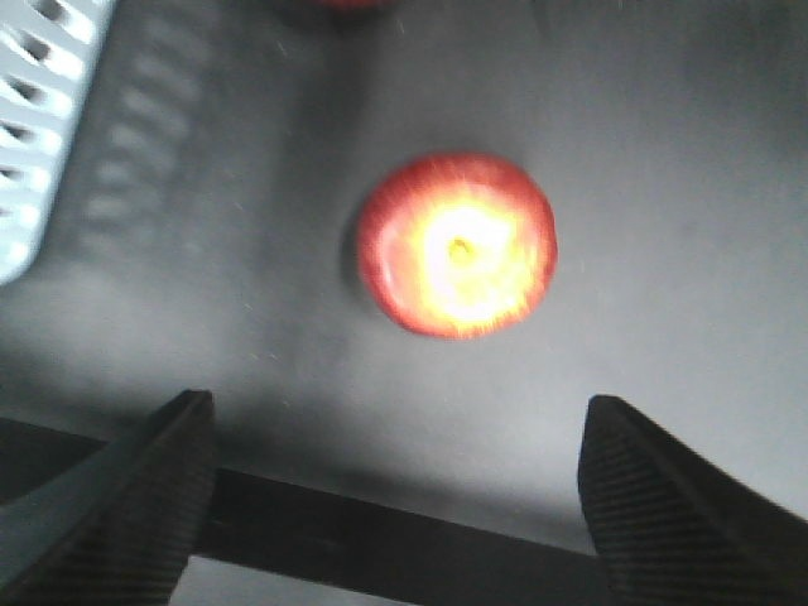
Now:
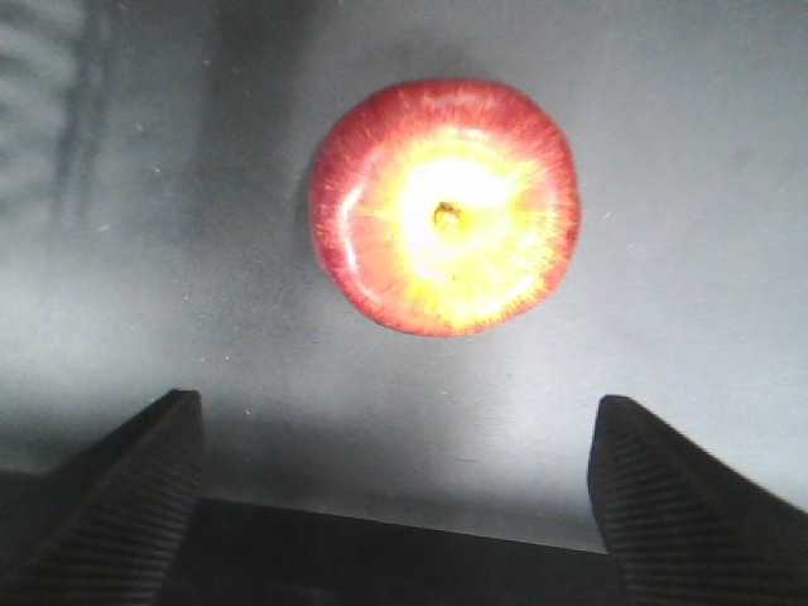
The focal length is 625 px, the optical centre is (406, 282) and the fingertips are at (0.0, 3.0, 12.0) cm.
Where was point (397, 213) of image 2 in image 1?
[423, 243]
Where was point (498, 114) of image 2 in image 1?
[499, 178]
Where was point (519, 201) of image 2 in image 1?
[512, 240]
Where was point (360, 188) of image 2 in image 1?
[398, 221]
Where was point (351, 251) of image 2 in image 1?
[388, 268]
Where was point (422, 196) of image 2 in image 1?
[443, 232]
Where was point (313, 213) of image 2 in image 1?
[362, 239]
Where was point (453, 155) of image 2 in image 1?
[467, 204]
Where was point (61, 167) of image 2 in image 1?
[167, 199]
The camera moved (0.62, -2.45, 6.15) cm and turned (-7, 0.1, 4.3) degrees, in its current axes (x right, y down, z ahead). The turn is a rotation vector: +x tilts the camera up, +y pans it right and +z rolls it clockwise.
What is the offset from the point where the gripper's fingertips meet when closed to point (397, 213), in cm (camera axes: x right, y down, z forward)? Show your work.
Same point in image 1: (423, 243)
Lens distortion: small
Without the rotation = (423, 243) rotated by (7, -0.1, -4.3) degrees = (416, 164)
Shift in y = 164 - 213 = -49 px
Pixels from centre = 164 - 282 = -118 px
Depth = (focal length · move down - pixels from centre · move ahead) / shift = (625 · (-2.45) - (-118) · 6.15) / (-49) = (-1531.25 - (-725.7)) / (-49) = -805.55 / (-49) = 16.4 cm
Right of the camera = (x - centre x) · depth / focal length = (397 - 406) · 16.4 / 625 = -0.2 cm
Down from the camera = (y - centre y) · depth / focal length = (213 - 282) · 16.4 / 625 = -1.8 cm
From the fingertips = (right, down, depth) - fingertips = (-0.2, -1.8, 16.4) - (0.0, 3.0, 12.0) = (-0.2, -4.8, 4.4) cm
Would the fingertips close on that exact spot? no
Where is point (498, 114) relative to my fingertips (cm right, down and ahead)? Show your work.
Same point in image 1: (499, 178)
Lens distortion: small
Without the rotation = (499, 178) rotated by (7, -0.1, -4.3) degrees = (489, 91)
Shift in y = 91 - 114 = -23 px
Pixels from centre = 91 - 282 = -191 px
Depth = (focal length · move down - pixels from centre · move ahead) / shift = (625 · (-2.45) - (-191) · 6.15) / (-23) = (-1531.25 - (-1174.65)) / (-23) = -356.6 / (-23) = 15.5 cm
Right of the camera = (x - centre x) · depth / focal length = (498 - 406) · 15.5 / 625 = 2.3 cm
Down from the camera = (y - centre y) · depth / focal length = (114 - 282) · 15.5 / 625 = -4.2 cm
From the fingertips = (right, down, depth) - fingertips = (2.3, -4.2, 15.5) - (0.0, 3.0, 12.0) = (2.3, -7.2, 3.5) cm
Would the fingertips close on that exact spot? no
